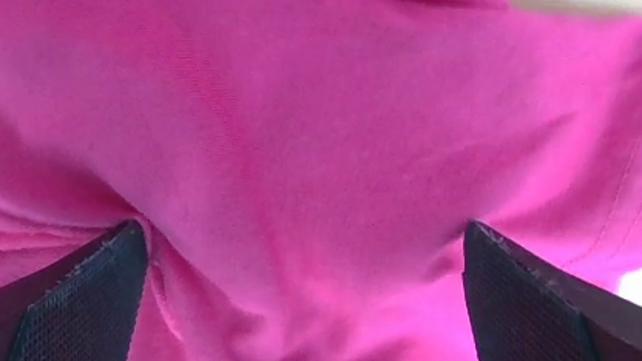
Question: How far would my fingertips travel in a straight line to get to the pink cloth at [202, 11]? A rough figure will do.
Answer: 0.06 metres.

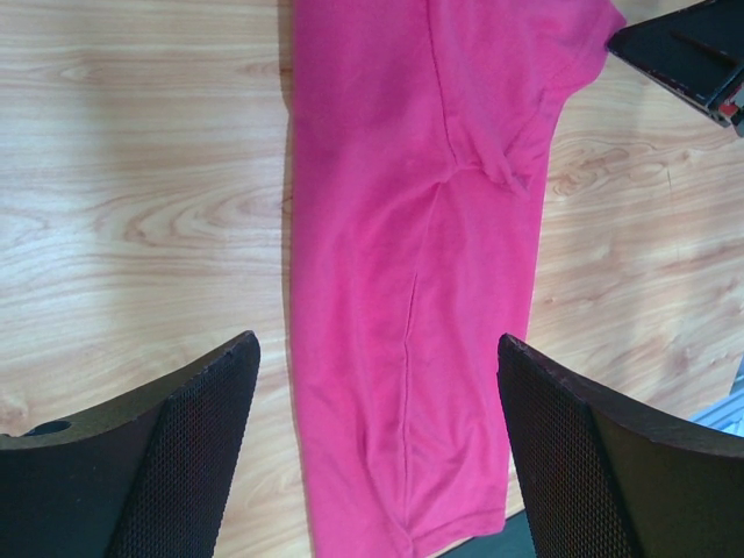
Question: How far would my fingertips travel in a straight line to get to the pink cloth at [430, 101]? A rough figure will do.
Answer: 0.17 metres.

